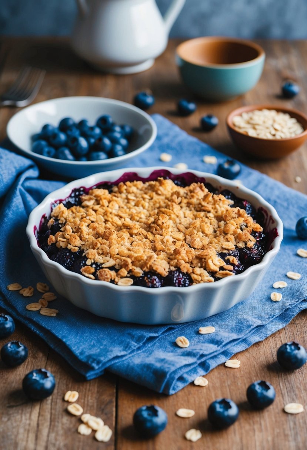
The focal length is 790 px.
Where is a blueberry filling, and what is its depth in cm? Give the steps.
Location: (153, 277)
Edge pixels: (37, 239), (270, 241)
Size in pixels = √((270 − 37)² + (241 − 239)²) = 233 px
True size ≈ 16.0 cm
Distance = focal length × true size / size in pixels = 790 × 16.0 / 233 = 54.2 cm
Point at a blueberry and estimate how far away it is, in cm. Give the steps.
Location: (150, 420)
Edge pixels: (133, 425), (167, 416)
Size in pixels = √((167 − 133)² + (425 − 416)²) = 35 px
True size ≈ 2.0 cm
Distance = focal length × true size / size in pixels = 790 × 2.0 / 35 = 45.1 cm
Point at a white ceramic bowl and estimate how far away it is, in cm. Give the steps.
Location: (156, 297)
Edge pixels: (41, 266), (266, 270)
Size in pixels = √((266 − 41)² + (270 − 266)²) = 225 px
True size ≈ 14.9 cm
Distance = focal length × true size / size in pixels = 790 × 14.9 / 225 = 52.3 cm
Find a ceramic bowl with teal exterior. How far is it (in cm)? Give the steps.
Location: (220, 66)
Edge pixels: (177, 65), (262, 68)
Size in pixels = √((262 − 177)² + (68 − 65)²) = 85 px
True size ≈ 8.6 cm
Distance = focal length × true size / size in pixels = 790 × 8.6 / 85 = 79.9 cm
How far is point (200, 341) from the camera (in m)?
0.523
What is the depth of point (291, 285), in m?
0.569
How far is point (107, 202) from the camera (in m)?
0.594
